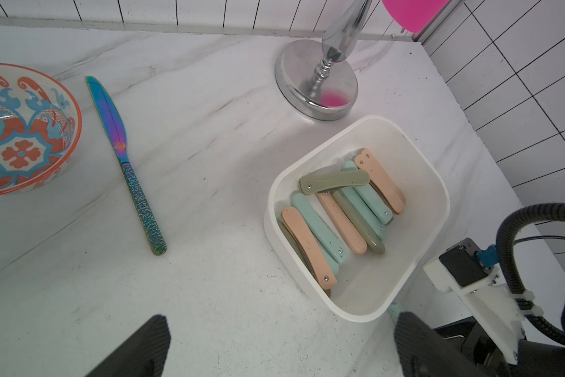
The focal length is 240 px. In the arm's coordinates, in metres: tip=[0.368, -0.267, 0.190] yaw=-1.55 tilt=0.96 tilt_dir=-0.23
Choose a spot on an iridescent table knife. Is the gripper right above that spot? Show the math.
Iridescent table knife: at (126, 165)
Where the gripper would land: (216, 315)
Error right in the picture: about -0.111 m
Error up in the picture: about 0.138 m
Picture right, in the arm's axes = (cos(yaw), sin(yaw)) = (cos(-1.55), sin(-1.55)) = (0.021, -1.000)
Picture up, in the arm's axes = (-sin(yaw), cos(yaw)) = (1.000, 0.021)
Move = error right * picture right + error up * picture up = -0.111 * (0.021, -1.000) + 0.138 * (1.000, 0.021) = (0.136, 0.114) m
Target = tip + move = (0.368, -0.267) + (0.136, 0.114) = (0.504, -0.153) m
Distance to move = sqrt(0.136^2 + 0.114^2) = 0.177 m
Lined up (within 0.02 m)? 0.177 >= 0.02, so no
